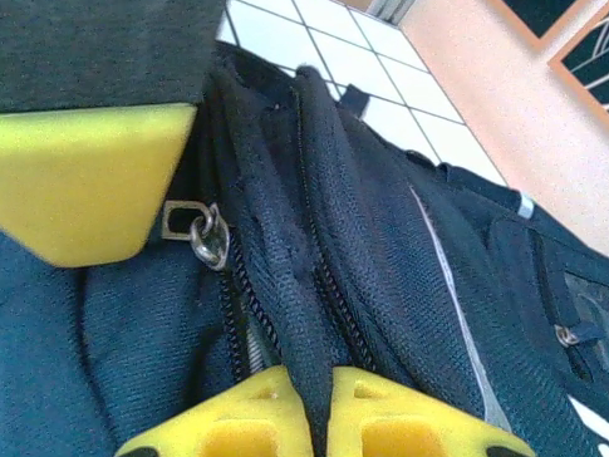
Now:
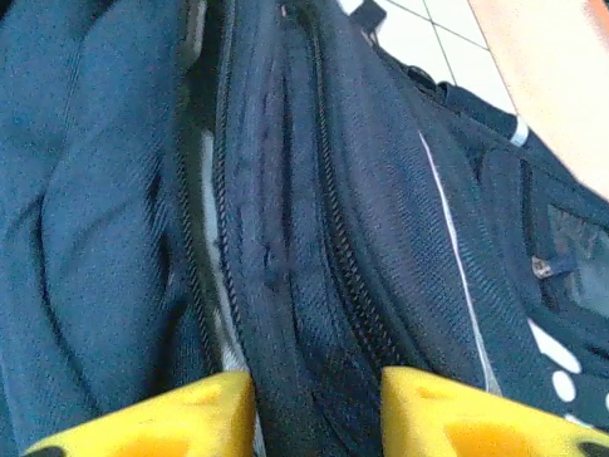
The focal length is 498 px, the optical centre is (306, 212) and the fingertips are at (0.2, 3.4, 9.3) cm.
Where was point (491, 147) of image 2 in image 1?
[496, 218]
